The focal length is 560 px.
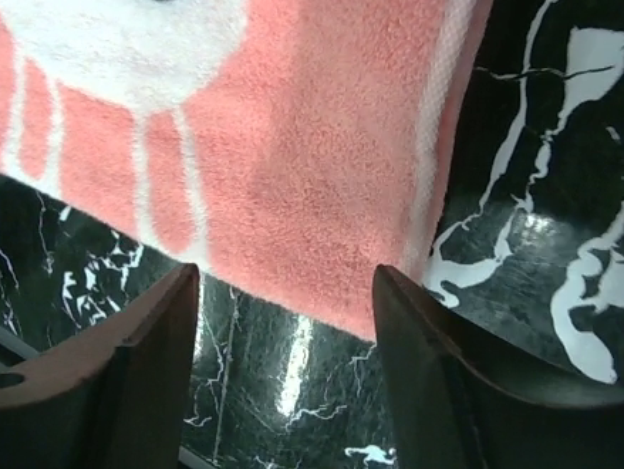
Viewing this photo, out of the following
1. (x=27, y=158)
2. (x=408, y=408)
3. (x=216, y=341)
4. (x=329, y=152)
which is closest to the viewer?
(x=408, y=408)

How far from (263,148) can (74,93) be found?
7.7 cm

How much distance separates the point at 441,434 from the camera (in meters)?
0.090

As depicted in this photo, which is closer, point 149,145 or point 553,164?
point 553,164

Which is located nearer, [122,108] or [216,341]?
[122,108]

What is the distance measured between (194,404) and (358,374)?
110 mm

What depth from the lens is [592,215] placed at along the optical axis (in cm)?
15.1

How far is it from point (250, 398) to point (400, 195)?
0.151 m

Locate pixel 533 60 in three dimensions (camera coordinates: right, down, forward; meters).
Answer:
(0.056, -0.044, 0.140)

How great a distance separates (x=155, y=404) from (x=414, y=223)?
0.085 meters

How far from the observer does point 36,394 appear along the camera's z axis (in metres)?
0.066

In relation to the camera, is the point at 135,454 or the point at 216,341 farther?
the point at 216,341

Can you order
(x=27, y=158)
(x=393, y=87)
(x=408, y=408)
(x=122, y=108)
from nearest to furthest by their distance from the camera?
(x=408, y=408)
(x=393, y=87)
(x=122, y=108)
(x=27, y=158)

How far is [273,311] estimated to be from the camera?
0.229 m

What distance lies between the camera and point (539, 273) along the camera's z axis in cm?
16.7

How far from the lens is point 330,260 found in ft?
0.565

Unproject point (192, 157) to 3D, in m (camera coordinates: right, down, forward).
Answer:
(-0.039, -0.025, 0.178)

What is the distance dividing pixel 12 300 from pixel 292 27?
0.923 feet

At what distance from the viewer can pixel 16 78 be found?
20.2 centimetres

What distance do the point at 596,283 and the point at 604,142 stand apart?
0.042m

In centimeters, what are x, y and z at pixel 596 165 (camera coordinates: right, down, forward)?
(7.3, -1.8, 14.5)

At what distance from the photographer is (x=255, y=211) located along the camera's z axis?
0.175 metres

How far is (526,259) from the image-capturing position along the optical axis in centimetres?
16.6
